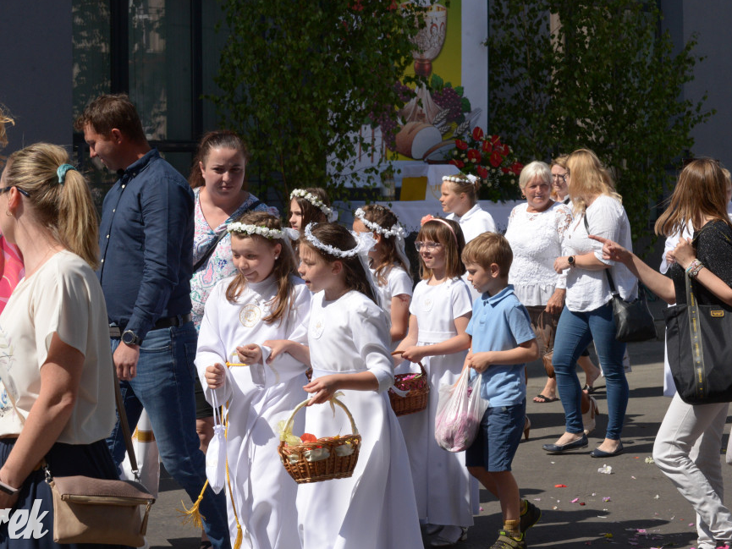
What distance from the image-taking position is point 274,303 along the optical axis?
8.42m

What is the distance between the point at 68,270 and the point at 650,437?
9.52 metres

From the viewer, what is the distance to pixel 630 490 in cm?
1170

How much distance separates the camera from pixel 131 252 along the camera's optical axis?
8.46 m

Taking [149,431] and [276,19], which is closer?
[149,431]

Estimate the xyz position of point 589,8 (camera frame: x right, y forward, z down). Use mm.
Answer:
(2978, 24590, -3553)

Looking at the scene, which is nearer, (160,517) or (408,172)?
(160,517)

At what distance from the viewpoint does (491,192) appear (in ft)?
76.4

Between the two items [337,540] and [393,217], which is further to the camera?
[393,217]

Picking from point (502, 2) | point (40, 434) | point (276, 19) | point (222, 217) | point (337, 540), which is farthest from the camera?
point (502, 2)

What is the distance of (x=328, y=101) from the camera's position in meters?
18.2

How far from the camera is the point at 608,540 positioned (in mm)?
9984

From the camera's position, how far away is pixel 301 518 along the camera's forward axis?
7890mm

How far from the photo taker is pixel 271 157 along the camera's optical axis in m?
18.5

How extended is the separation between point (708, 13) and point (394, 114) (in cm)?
1395

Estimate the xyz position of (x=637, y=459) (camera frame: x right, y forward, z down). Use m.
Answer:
(1.91, 13.00, 1.31)

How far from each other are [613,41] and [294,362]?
54.9 ft

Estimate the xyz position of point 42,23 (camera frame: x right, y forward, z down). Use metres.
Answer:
(-2.92, 16.58, -2.27)

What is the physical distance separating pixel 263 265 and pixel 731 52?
2410 cm

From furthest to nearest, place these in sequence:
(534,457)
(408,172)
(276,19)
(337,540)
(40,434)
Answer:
(408,172) > (276,19) > (534,457) > (337,540) > (40,434)

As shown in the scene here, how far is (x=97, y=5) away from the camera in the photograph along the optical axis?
19.2m

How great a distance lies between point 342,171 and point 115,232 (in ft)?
35.7

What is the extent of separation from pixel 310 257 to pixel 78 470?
297 cm
